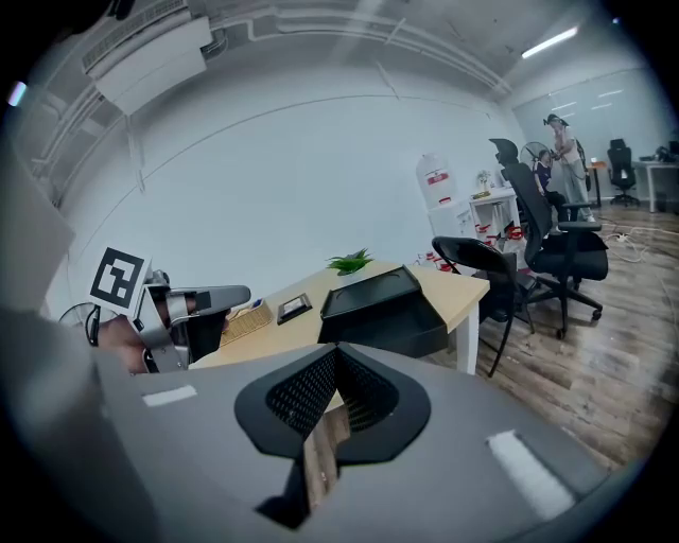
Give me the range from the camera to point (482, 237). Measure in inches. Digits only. 50.1
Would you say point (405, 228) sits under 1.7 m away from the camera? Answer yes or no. yes
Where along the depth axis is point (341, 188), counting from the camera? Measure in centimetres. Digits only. 116.3
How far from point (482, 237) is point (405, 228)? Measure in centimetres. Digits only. 83.0
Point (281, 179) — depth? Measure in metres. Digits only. 1.037
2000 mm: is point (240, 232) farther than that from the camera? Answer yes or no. no
